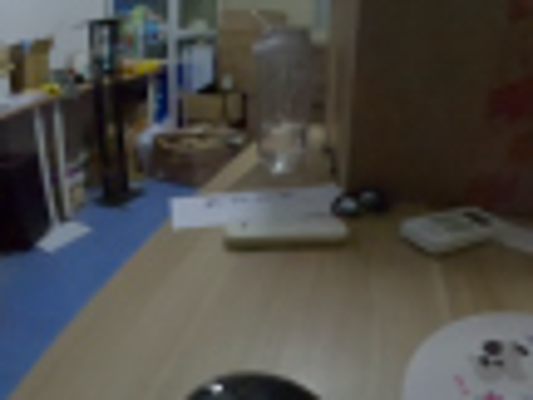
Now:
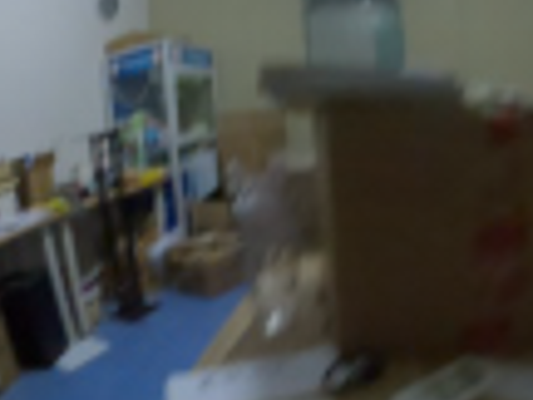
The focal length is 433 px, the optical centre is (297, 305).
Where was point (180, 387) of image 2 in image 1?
[184, 205]
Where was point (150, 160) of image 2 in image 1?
[147, 52]
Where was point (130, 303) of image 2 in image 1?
[115, 189]
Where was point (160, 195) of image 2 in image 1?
[153, 86]
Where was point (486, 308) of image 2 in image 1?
[495, 164]
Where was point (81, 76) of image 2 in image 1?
out of view
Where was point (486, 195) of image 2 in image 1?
[503, 57]
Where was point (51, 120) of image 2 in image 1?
[51, 11]
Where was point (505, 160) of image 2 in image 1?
[523, 31]
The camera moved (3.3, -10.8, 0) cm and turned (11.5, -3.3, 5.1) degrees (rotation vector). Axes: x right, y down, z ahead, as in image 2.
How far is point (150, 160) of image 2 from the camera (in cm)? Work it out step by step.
In image 1: (147, 52)
Lens distortion: too large to triangulate
Depth by eye: about 321.2 cm
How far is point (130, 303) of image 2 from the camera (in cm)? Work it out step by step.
In image 1: (115, 189)
Lens distortion: too large to triangulate
Depth by eye: about 262.6 cm
